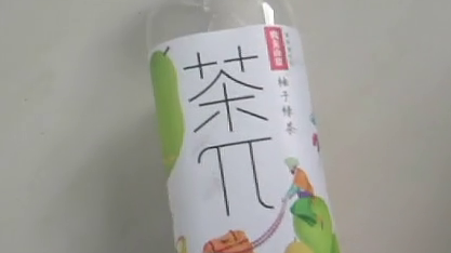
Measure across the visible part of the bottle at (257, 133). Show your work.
Real size ≈ 5.8 cm
Edge pixels: (162, 148), (316, 124)
Size in pixels = √((316 − 162)² + (148 − 124)²) = 156 px
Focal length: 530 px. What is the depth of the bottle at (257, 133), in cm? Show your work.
Distance = focal length × real size ÷ size in pixels = 530 × 5.8 ÷ 156 = 19.7 cm
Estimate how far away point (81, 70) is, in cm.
26.0
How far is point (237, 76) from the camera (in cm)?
19.2
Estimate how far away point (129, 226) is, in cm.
25.0
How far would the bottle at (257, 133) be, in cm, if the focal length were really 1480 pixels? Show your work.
Distance = focal length × real size ÷ size in pixels = 1480 × 5.8 ÷ 156 = 55.0 cm
